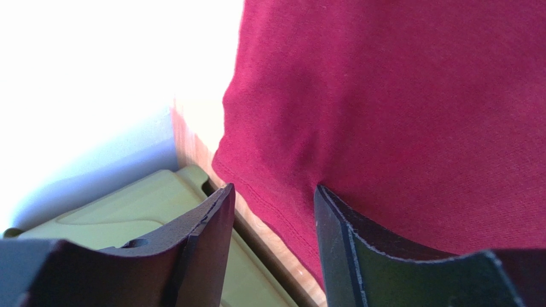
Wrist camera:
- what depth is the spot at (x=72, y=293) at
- Its depth is about 35 millimetres.
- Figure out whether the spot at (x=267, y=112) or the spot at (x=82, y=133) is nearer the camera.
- The spot at (x=267, y=112) is closer to the camera.
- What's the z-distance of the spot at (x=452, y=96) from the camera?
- Its depth is about 82 millimetres.
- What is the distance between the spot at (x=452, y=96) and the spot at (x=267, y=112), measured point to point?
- roughly 85 millimetres
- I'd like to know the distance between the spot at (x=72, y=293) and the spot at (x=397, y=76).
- I'd say 97 millimetres.
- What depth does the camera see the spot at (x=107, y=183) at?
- About 294 millimetres.
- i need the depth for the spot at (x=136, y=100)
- Somewhere near 243 millimetres.
